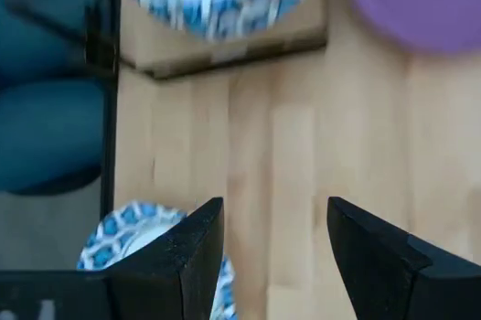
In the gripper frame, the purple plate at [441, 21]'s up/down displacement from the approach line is 78mm up.
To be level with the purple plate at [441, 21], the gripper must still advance 208mm.
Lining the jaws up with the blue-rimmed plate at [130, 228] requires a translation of 141mm left and 129mm down.
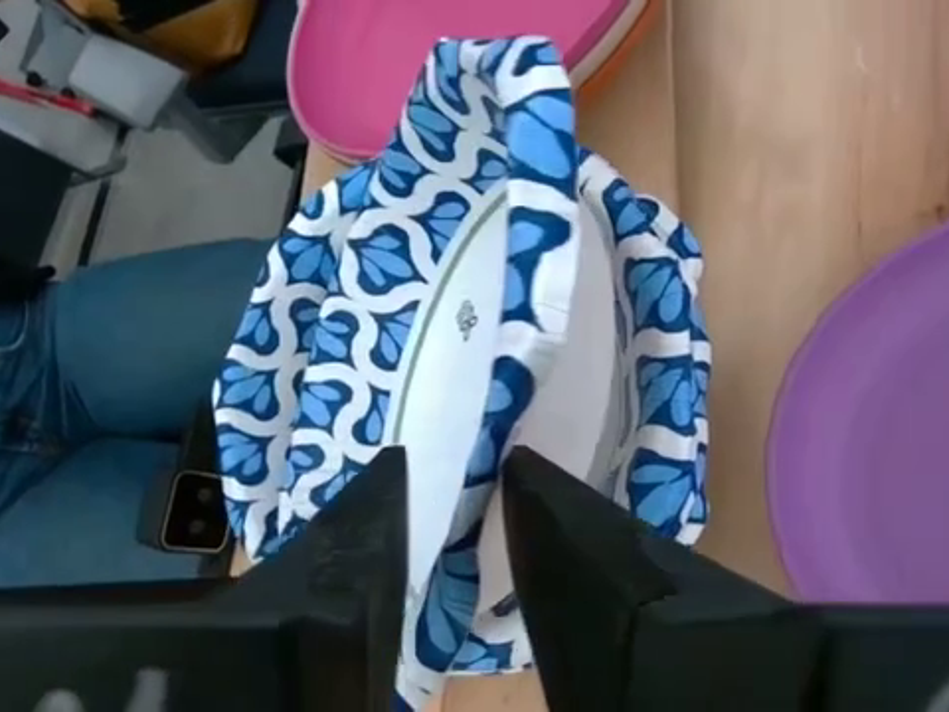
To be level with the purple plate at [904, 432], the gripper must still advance 103mm.
